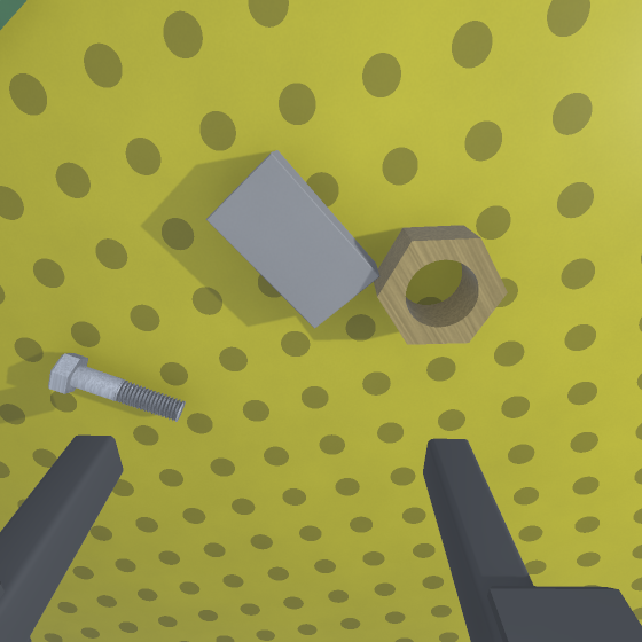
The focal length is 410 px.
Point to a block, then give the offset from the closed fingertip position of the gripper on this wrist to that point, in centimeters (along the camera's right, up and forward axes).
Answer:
(294, 241), offset (0.2, 5.8, 4.3)

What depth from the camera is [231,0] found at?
0.125 metres

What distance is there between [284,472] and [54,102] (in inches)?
7.09

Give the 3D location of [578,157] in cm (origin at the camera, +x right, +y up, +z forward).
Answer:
(8.8, 5.6, 14.0)

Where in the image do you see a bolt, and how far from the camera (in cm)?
(109,386), 17.3 cm

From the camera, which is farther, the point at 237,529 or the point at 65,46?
the point at 237,529

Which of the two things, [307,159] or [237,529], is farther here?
[237,529]

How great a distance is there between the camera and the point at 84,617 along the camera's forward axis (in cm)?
26.6

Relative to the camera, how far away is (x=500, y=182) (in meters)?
0.144

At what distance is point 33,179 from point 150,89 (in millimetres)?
56

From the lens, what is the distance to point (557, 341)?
0.557 feet

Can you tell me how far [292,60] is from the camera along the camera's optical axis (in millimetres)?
131

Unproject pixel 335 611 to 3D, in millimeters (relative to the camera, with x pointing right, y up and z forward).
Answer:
(9, -180, 254)

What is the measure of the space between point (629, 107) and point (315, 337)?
0.134m

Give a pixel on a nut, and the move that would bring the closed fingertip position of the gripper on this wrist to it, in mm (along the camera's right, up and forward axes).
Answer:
[456, 307], offset (62, 36, 57)

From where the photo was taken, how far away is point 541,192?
145 mm

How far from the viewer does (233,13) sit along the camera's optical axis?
0.126 meters

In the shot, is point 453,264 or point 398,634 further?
point 398,634

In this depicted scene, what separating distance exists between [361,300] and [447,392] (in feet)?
0.194

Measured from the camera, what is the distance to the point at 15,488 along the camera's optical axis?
0.218 metres
